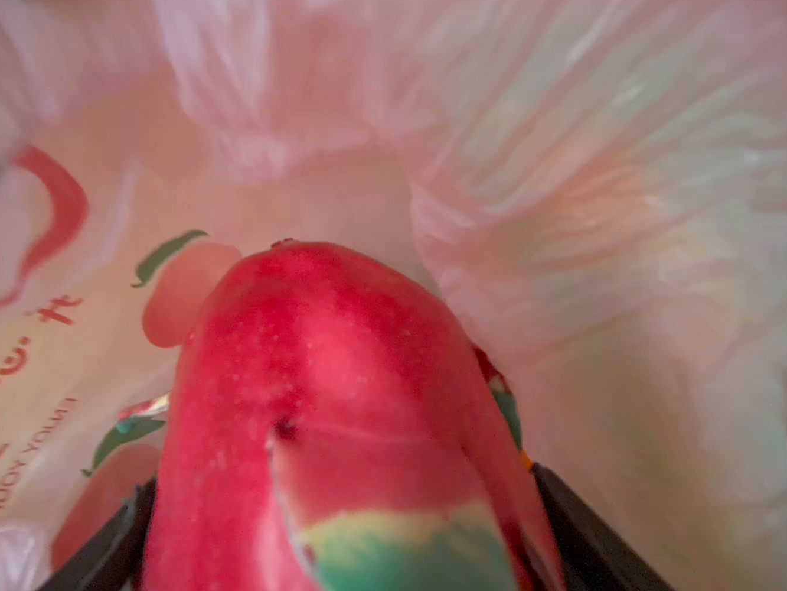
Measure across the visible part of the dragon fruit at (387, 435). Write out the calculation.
True size ≈ 6.5 cm
Opposite edges: (167, 435), (510, 435)
Size in pixels = 510 - 167 = 343 px
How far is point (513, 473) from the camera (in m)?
0.073
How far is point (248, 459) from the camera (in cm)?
6.0
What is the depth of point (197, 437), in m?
0.067
